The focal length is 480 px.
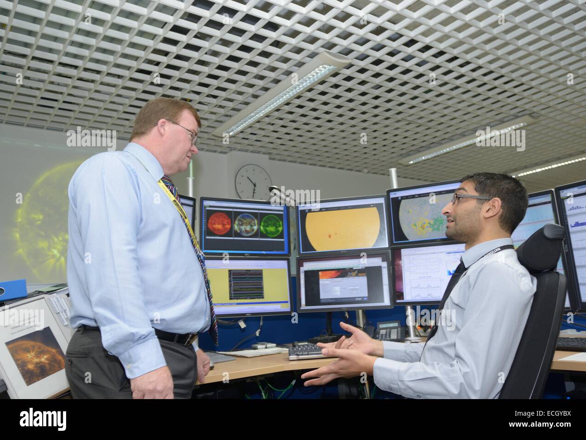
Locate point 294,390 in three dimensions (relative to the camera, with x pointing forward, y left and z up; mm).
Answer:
(2736, -9, -978)

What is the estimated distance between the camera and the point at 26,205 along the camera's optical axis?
194 inches

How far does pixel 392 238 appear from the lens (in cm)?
257

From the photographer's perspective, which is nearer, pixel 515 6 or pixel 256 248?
pixel 256 248

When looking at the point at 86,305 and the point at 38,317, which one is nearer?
the point at 86,305

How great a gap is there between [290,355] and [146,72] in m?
3.35

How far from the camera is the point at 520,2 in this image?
3.62m

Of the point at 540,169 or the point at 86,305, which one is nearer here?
the point at 86,305

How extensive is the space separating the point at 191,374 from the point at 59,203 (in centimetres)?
436

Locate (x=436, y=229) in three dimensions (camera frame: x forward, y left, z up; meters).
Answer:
(2.48, -0.75, -0.05)

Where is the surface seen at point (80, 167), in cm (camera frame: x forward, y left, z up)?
(143, 64, 16)

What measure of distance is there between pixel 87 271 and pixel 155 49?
3231 millimetres

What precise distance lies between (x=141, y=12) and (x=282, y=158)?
375cm

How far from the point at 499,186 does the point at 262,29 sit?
2.77 meters

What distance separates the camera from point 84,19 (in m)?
3.47

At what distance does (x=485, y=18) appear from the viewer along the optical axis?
391 cm

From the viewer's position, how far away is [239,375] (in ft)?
5.96

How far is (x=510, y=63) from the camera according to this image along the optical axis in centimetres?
453

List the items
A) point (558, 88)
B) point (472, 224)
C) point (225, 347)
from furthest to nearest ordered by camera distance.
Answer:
1. point (558, 88)
2. point (225, 347)
3. point (472, 224)

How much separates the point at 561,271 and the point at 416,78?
313cm

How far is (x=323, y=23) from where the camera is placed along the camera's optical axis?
3716mm

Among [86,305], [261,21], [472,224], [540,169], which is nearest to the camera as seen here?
[86,305]

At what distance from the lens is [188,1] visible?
11.0ft
